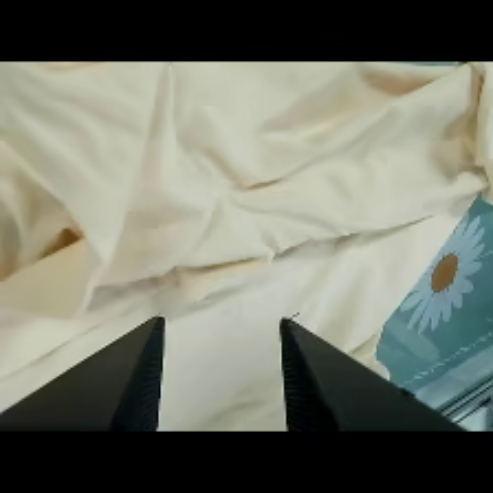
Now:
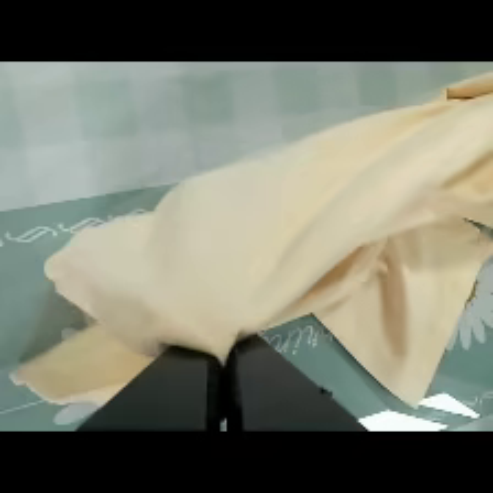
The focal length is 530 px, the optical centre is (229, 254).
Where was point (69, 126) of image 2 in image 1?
[83, 146]
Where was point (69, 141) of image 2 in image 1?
[82, 168]
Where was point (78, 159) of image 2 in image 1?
[93, 190]
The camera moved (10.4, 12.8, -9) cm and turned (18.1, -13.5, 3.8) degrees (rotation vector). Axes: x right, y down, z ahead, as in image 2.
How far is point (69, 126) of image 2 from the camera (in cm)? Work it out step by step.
Match in image 1: (83, 146)
Lens distortion: small
Corrected for the turn = (83, 146) rotated by (-18.1, 13.5, -3.8) degrees = (212, 322)
Shift in y = 322 − 126 = 196 px
Pixels from centre = 322 − 254 = 68 px
Depth = (focal length × move down − pixels from centre × move ahead) / shift = (530 × 12.8 − 68 × (-9)) / 196 = (6784 − (-612)) / 196 = 7396 / 196 = 37.7 cm
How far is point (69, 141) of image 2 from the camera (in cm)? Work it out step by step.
Match in image 1: (82, 168)
Lens distortion: small
Corrected for the turn = (82, 168) rotated by (-18.1, 13.5, -3.8) degrees = (212, 343)
Shift in y = 343 − 141 = 202 px
Pixels from centre = 343 − 254 = 89 px
Depth = (focal length × move down − pixels from centre × move ahead) / shift = (530 × 12.8 − 89 × (-9)) / 202 = (6784 − (-801)) / 202 = 7585 / 202 = 37.5 cm
